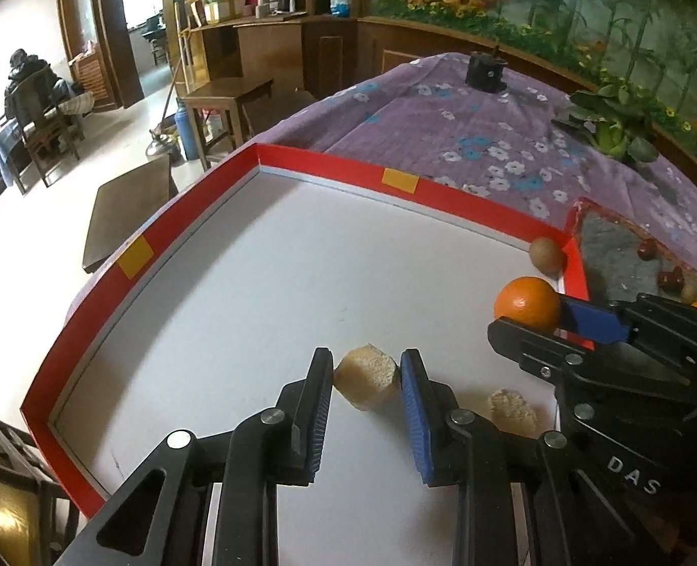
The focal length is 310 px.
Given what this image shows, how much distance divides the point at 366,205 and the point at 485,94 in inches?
14.75

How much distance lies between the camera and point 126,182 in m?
0.703

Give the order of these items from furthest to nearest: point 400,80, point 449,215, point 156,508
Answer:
point 400,80 > point 449,215 > point 156,508

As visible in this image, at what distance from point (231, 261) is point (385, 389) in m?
0.121

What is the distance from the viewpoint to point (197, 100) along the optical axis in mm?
1113

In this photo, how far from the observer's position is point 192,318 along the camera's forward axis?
0.157 m

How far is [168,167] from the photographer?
29.00 inches

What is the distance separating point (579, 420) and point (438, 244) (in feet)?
0.485

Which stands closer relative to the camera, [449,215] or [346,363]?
[346,363]

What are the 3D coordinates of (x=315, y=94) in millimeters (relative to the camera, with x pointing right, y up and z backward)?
(-172, 923, -1327)

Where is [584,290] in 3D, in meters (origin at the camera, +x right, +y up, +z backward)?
(0.139, -0.004, -0.146)

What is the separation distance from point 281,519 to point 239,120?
1.310 metres

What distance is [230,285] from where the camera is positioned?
172 mm

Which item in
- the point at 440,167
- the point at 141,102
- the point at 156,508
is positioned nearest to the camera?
the point at 156,508

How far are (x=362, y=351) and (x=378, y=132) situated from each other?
253 millimetres

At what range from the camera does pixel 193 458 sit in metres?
0.064

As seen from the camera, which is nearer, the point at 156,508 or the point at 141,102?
the point at 156,508

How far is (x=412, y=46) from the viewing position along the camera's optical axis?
104.6 centimetres

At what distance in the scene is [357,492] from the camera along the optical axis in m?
0.108

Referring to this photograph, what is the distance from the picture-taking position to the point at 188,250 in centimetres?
18.8

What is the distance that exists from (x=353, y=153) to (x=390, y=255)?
5.22 inches

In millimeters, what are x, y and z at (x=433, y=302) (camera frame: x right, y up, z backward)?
(48, -11, -170)
